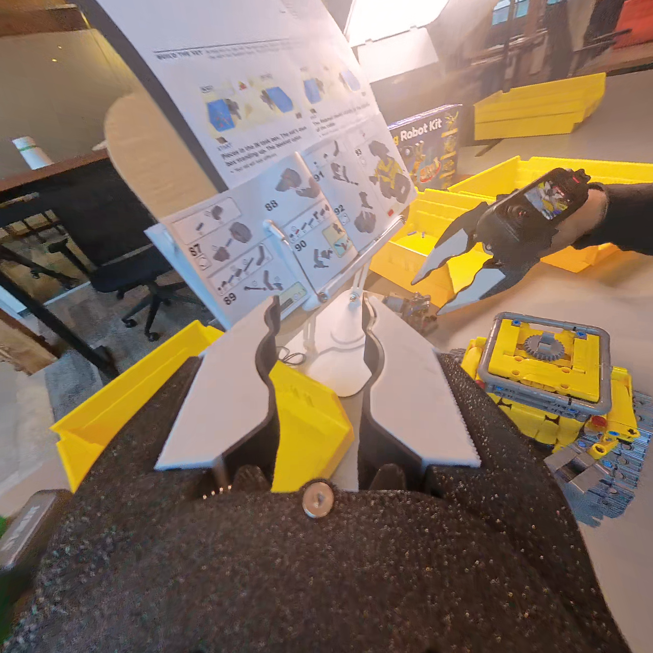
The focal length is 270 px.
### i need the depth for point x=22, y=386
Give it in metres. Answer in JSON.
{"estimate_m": 1.825}

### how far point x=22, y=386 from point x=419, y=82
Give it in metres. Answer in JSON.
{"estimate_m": 2.707}

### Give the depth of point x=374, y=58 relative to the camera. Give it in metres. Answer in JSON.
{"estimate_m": 0.579}

